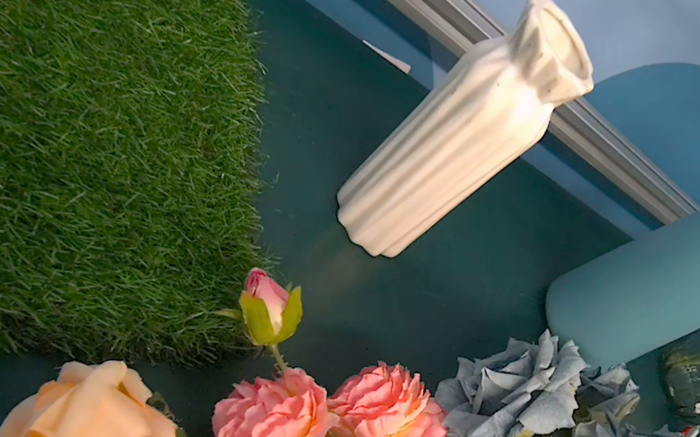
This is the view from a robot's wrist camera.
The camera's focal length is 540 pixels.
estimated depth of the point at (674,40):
19.0 inches
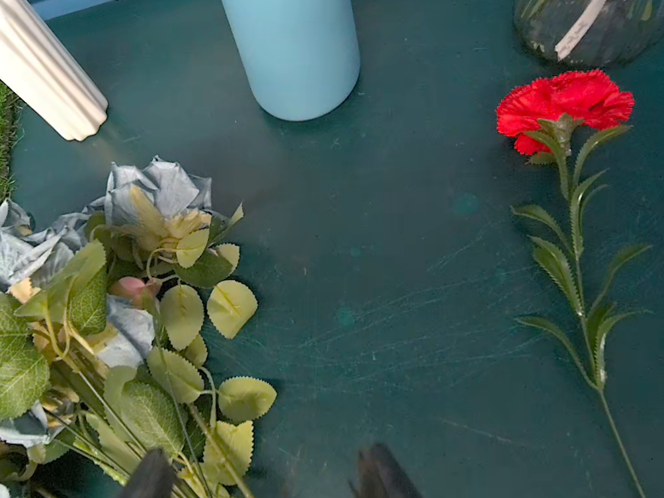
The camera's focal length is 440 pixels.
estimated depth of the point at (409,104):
15.5 inches
